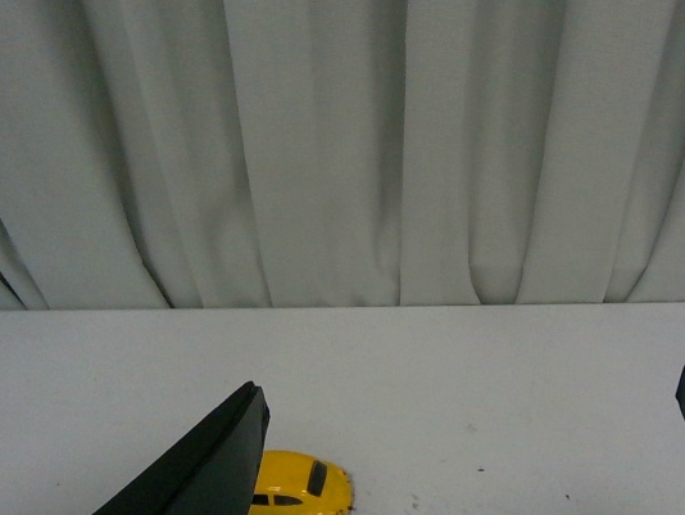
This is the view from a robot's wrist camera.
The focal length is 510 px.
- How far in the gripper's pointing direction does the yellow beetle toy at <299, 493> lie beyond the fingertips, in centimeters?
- ~14.1 cm
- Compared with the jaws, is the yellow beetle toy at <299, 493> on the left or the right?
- Left
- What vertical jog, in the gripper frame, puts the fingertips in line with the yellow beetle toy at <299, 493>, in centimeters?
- Down: 22.7 cm
